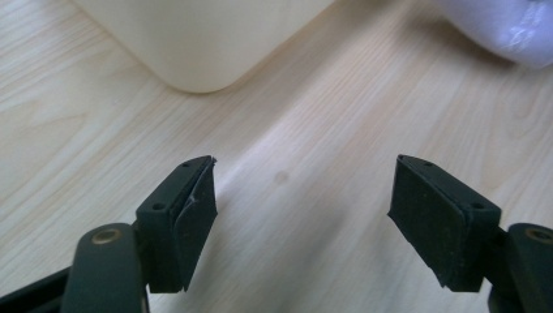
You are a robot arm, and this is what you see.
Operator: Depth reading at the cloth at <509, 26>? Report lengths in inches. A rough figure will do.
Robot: 6 in
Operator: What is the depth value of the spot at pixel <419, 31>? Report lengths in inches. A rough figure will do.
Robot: 7 in
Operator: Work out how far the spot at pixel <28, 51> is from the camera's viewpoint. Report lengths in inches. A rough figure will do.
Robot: 5 in
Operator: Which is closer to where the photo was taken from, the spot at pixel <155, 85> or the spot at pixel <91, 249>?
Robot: the spot at pixel <91, 249>
